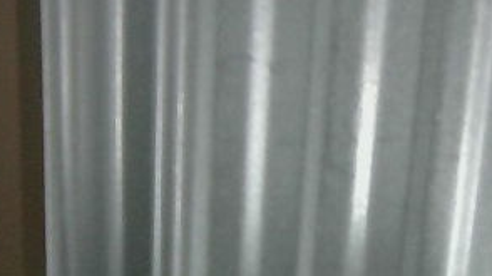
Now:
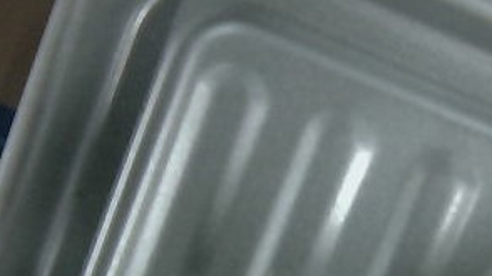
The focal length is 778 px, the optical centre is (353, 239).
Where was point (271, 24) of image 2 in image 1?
out of view
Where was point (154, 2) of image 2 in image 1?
out of view
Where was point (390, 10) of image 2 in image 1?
out of view
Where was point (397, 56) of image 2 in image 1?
out of view
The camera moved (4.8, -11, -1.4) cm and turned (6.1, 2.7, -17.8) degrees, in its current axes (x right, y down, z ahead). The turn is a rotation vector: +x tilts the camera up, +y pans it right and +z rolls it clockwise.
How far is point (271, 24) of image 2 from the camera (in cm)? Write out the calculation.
Match in image 1: out of view, so can't triangulate
Depth: about 13.4 cm
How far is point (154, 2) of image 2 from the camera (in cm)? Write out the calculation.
Match in image 1: out of view, so can't triangulate
Depth: about 13.1 cm
